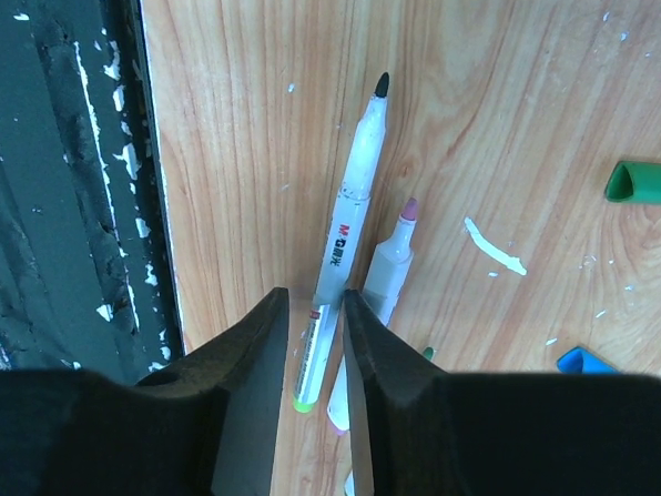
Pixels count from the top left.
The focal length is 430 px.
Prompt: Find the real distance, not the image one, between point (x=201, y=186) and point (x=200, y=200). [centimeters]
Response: 0.5 cm

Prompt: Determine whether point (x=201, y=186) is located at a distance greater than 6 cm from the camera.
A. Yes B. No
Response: A. Yes

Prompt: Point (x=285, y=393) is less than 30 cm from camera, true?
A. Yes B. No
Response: A. Yes

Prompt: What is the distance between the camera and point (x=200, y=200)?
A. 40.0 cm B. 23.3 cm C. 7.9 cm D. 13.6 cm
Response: D. 13.6 cm

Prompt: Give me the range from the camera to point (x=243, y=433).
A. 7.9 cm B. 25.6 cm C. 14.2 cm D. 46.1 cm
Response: A. 7.9 cm

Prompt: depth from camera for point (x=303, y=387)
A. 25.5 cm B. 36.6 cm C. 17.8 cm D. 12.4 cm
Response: C. 17.8 cm

